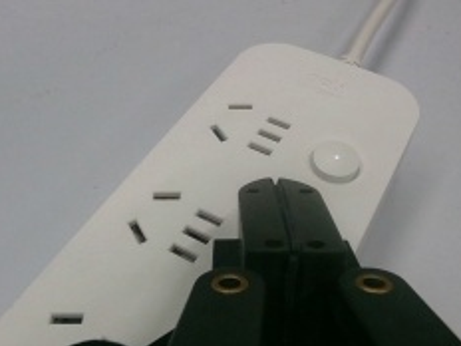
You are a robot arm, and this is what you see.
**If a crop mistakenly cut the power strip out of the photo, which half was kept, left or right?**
Left

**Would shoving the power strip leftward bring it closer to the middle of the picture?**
Yes

